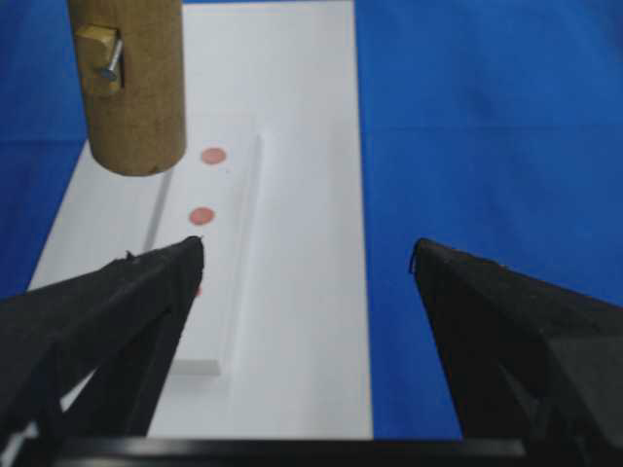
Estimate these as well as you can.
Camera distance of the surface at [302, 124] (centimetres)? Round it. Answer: 51 centimetres.
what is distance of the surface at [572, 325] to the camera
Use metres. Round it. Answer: 0.10 metres.
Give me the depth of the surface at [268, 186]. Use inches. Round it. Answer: 18 inches.
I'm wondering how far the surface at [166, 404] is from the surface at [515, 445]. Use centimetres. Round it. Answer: 29 centimetres.
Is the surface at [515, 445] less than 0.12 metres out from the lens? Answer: Yes.
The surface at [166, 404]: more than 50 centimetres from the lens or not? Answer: No.
